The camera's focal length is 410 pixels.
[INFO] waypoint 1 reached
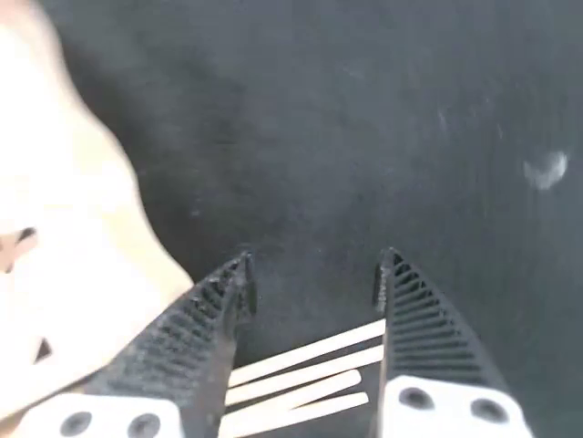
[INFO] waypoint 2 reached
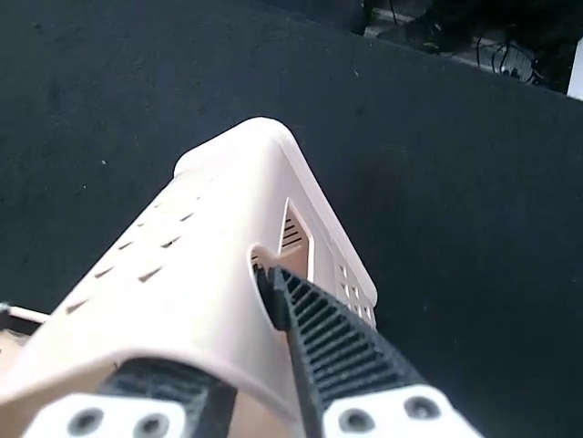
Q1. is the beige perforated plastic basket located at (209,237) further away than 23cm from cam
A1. No

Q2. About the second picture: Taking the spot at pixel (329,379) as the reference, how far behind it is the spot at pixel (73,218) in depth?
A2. Approximately 22.7cm

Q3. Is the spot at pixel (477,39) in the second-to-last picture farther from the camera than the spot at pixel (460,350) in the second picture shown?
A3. No

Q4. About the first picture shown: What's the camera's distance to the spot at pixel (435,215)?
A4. Approximately 19.7cm

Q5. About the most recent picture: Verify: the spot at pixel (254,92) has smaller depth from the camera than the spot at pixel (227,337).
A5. No

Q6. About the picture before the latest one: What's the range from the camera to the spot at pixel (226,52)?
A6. Approximately 19.3cm

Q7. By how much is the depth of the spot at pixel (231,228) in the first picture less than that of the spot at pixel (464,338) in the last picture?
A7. 9.8cm

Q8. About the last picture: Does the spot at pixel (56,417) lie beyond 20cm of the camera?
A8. No

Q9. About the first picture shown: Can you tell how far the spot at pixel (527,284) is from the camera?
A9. Approximately 19.9cm

